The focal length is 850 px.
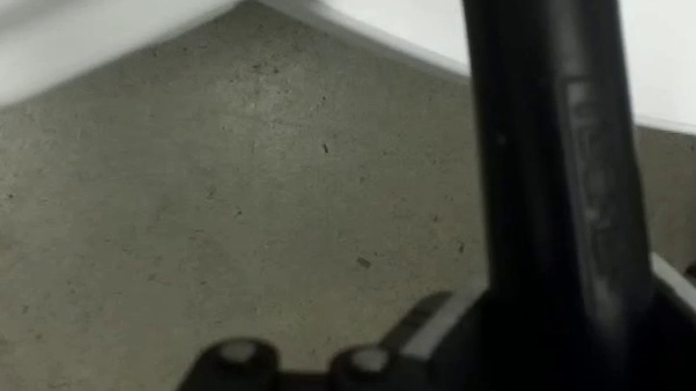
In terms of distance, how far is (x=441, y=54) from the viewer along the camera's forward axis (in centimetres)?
21.3

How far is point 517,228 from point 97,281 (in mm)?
830

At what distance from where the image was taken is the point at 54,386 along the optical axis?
0.912 meters

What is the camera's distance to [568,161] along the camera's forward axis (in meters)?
0.130

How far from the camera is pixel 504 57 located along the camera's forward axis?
0.435 ft

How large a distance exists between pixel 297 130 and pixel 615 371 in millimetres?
822

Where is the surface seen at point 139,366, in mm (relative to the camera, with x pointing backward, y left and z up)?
(-933, 225, -186)

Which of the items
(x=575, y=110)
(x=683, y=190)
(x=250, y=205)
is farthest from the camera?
(x=683, y=190)

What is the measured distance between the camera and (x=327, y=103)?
0.946m

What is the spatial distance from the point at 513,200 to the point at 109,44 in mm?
78

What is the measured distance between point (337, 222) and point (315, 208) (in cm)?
3.1

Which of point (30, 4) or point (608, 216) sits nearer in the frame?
point (608, 216)

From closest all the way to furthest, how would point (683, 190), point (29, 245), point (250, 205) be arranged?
point (29, 245)
point (250, 205)
point (683, 190)

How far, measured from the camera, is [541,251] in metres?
0.132

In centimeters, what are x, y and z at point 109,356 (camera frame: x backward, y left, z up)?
(-92.2, 25.4, -17.3)

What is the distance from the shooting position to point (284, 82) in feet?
3.050

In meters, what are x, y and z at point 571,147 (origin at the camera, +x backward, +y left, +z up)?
(-0.130, -0.035, 0.007)

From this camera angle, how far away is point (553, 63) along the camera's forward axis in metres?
0.130

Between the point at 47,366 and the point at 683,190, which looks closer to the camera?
the point at 47,366

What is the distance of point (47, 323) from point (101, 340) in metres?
0.056

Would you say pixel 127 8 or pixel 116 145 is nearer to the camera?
pixel 127 8

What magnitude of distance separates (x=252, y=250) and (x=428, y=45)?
754 mm

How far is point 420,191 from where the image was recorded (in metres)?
0.995
